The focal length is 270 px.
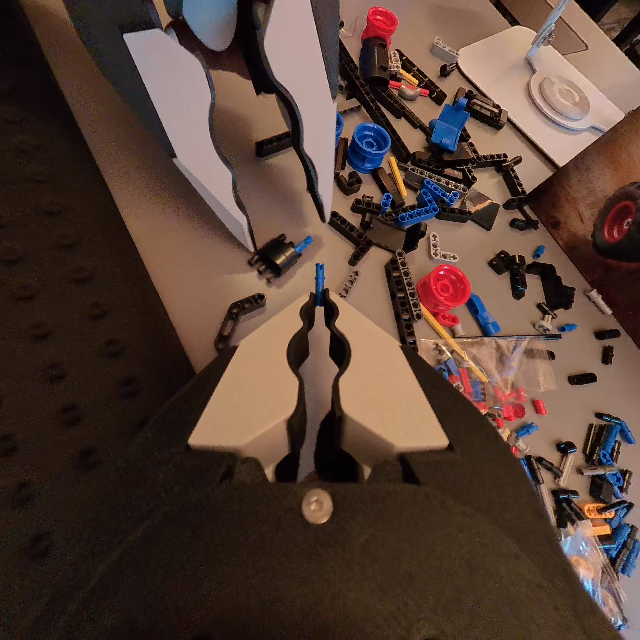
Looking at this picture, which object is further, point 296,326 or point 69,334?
point 69,334

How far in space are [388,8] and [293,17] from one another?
0.987ft

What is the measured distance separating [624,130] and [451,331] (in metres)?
0.178

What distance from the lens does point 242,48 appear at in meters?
0.135

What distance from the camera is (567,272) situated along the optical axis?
236 mm

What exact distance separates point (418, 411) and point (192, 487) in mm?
56

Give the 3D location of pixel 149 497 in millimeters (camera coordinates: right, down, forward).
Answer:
(-34, 35, 54)

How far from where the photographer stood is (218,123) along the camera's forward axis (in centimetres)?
20.7

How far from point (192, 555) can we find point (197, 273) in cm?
15.5

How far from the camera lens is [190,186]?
186mm

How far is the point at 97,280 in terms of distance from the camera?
0.139 metres

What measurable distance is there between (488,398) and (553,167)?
0.871 feet

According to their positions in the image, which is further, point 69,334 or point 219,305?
point 219,305

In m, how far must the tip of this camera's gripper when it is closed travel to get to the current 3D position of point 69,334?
0.125

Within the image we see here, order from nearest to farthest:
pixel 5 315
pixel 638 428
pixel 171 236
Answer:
pixel 5 315 < pixel 171 236 < pixel 638 428

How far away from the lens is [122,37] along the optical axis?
10.0 cm

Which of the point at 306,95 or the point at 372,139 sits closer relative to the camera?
the point at 306,95

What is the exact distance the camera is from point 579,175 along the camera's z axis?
212 mm

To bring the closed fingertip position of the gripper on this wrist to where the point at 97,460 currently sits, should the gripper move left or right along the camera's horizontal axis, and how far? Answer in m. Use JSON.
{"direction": "left", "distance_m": 0.098}

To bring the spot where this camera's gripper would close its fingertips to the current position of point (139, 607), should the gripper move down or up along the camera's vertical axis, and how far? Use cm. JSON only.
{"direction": "down", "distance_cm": 5.6}

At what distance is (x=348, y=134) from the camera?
23.2cm

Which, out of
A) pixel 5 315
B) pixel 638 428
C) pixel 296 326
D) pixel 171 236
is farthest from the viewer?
pixel 638 428

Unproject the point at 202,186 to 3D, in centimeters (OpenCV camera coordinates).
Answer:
(-6.1, -6.9, 13.9)

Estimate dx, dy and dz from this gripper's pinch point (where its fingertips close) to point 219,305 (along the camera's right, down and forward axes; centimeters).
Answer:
(-6.3, 0.6, 1.5)

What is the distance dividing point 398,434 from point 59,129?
0.248 m

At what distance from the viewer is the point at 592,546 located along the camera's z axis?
156mm

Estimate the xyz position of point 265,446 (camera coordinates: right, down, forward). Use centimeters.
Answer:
(-1.3, 3.1, 6.7)
